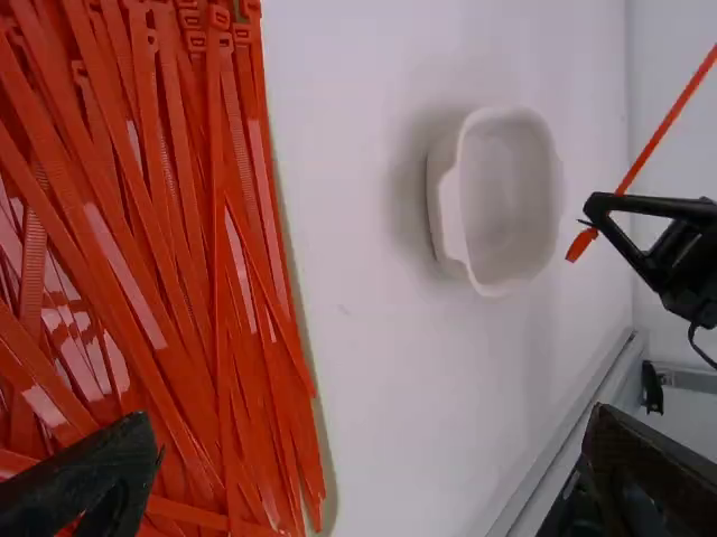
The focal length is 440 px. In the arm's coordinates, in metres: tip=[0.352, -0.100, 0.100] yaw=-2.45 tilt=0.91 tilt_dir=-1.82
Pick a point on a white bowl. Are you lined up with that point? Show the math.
White bowl: at (496, 168)
Spot straight below the gripper: (155, 362)
Error right in the image ~ 0.318 m
Error up in the image ~ 0.143 m
Image right, in the arm's axes = (cos(yaw), sin(yaw)) = (cos(-2.45), sin(-2.45)) = (-0.770, -0.638)
Image up, in the arm's axes = (-sin(yaw), cos(yaw)) = (0.638, -0.770)
Move = error right * image right + error up * image up = 0.318 * (-0.770, -0.638) + 0.143 * (0.638, -0.770) = (-0.154, -0.313) m
Goal = tip + move = (0.352, -0.100) + (-0.154, -0.313) = (0.198, -0.413) m
Distance to move = sqrt((-0.154)**2 + (-0.313)**2) = 0.349 m
Lined up (within 0.02 m)? 0.349 >= 0.02, so no
